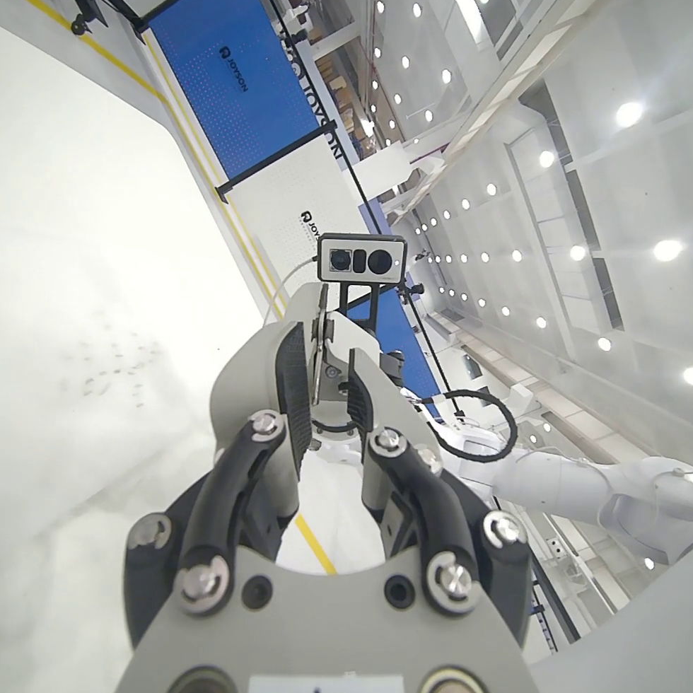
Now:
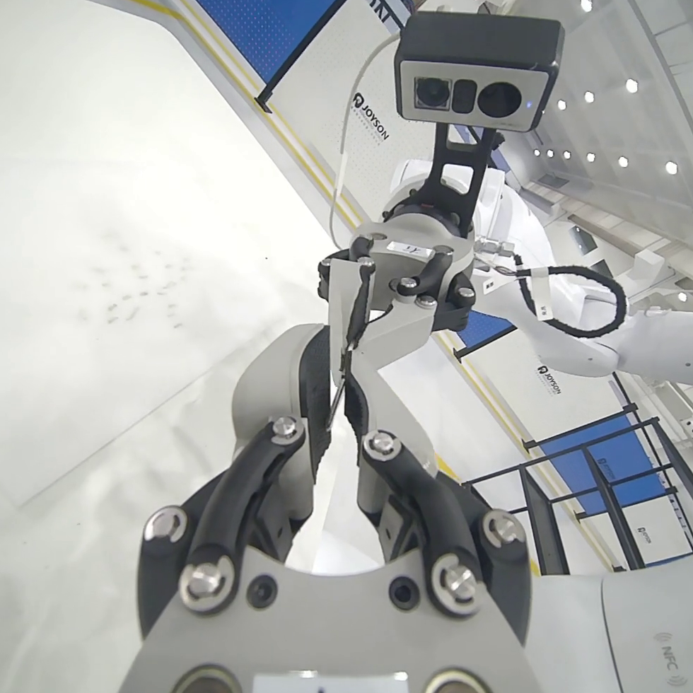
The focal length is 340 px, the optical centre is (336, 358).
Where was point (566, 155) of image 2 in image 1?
[464, 297]
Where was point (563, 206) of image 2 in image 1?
[458, 337]
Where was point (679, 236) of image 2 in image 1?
[545, 377]
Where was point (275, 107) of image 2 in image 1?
[232, 199]
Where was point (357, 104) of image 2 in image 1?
[305, 219]
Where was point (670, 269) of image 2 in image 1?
[537, 402]
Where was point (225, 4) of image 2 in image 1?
[209, 106]
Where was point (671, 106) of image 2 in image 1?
[544, 276]
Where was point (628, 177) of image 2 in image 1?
[508, 323]
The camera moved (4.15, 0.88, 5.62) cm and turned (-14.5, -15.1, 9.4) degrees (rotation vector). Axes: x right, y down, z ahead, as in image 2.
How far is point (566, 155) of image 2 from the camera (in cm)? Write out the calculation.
Match in image 1: (464, 297)
Lens distortion: too large to triangulate
Depth ~ 593.5 cm
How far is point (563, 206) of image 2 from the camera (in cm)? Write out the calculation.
Match in image 1: (458, 337)
Lens distortion: too large to triangulate
Depth ~ 598.6 cm
